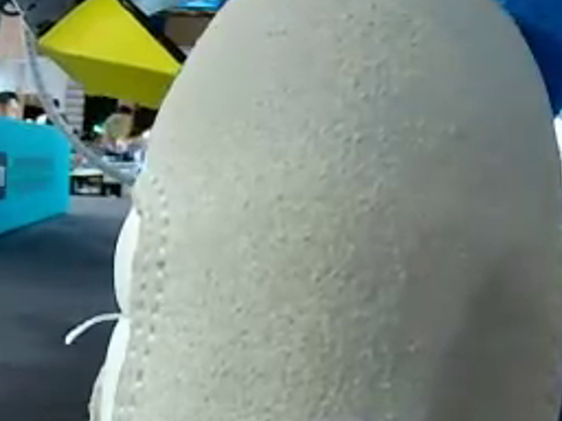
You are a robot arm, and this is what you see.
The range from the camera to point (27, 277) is 332 mm.
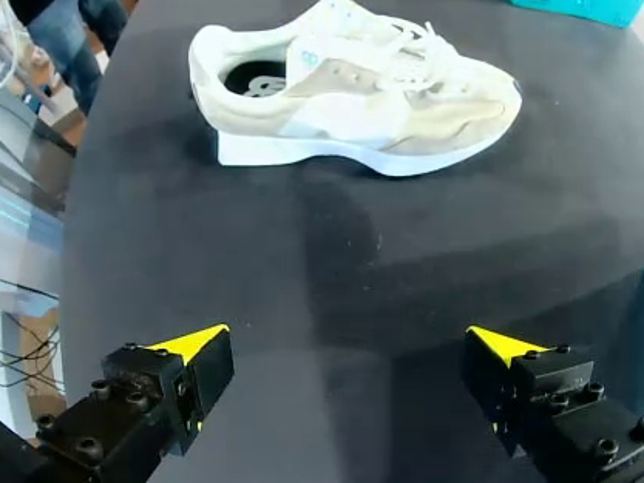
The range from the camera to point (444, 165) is 261 mm.
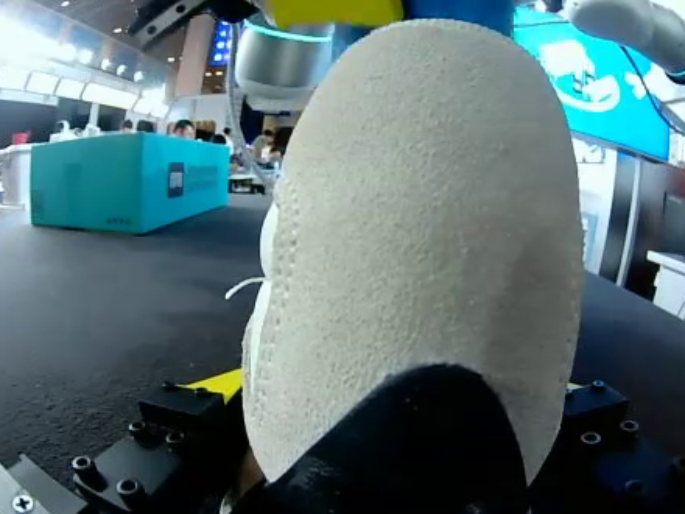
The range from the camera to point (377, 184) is 51 mm.
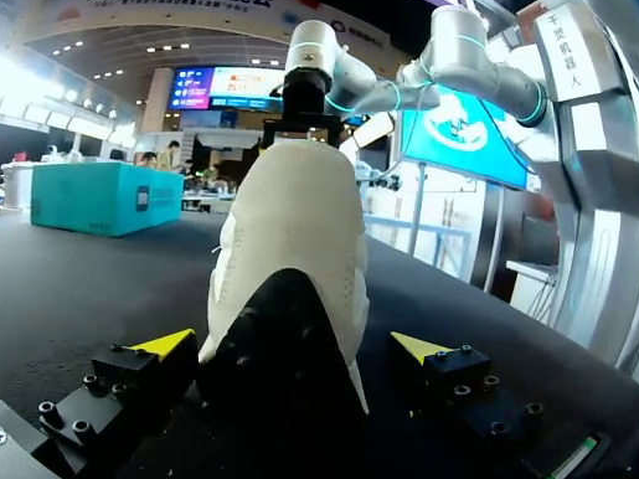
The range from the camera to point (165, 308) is 189 mm.
